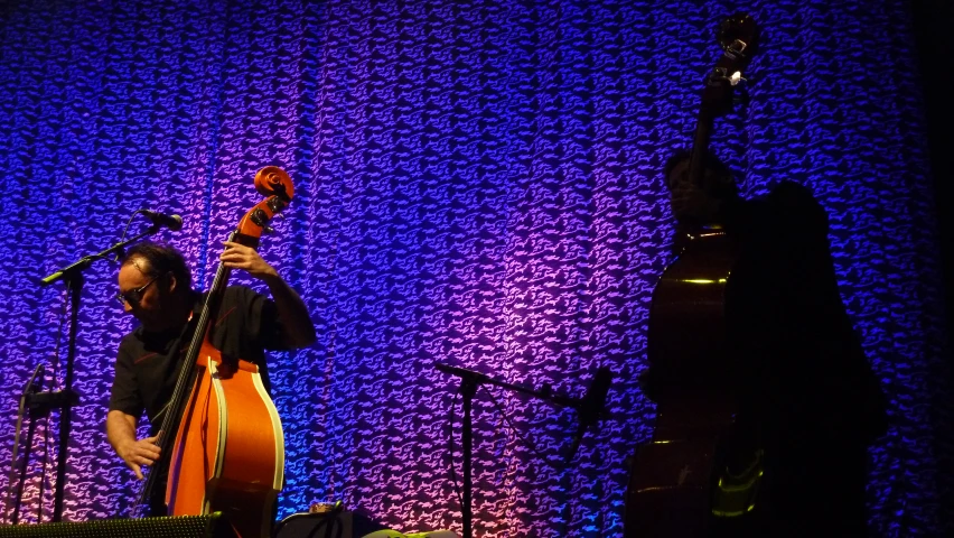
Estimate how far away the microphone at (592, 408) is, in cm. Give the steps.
Opposite edges: (608, 367), (568, 461)
Real size across the view ≈ 38.1 cm
Size in the image = sqrt((608 - 568)^2 + (461 - 367)^2) = 102 px
Focal length ≈ 880 px
Depth = focal length * real size / size in the image = 880 * 38.1 / 102 = 328.7 cm
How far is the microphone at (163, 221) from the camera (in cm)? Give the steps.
Opposite edges: (137, 213), (183, 221)
Real size across the view ≈ 17.5 cm
Size in the image = sqrt((183 - 137)^2 + (221 - 213)^2) = 47 px
Depth = focal length * real size / size in the image = 880 * 17.5 / 47 = 327.7 cm
